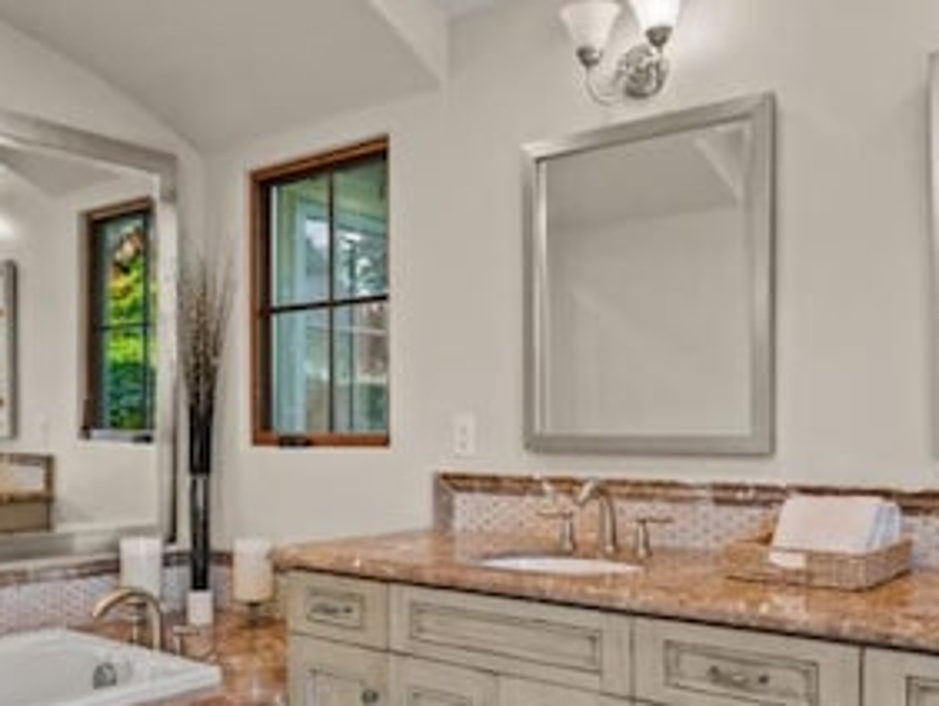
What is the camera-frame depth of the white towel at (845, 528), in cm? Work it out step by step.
Edge pixels: (773, 533), (903, 522)
Real span parallel to the image plane ≈ 25.3 cm
Span in pixels = √((903 - 773)² + (533 - 522)²) = 130 px
Focal length ≈ 970 px
Distance = focal length · real span / span in pixels = 970 · 25.3 / 130 = 188.8 cm
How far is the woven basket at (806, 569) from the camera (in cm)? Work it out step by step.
Edge pixels: (723, 568), (912, 566)
Real span parallel to the image plane ≈ 35.0 cm
Span in pixels = √((912 - 723)² + (568 - 566)²) = 189 px
Distance = focal length · real span / span in pixels = 970 · 35.0 / 189 = 179.6 cm
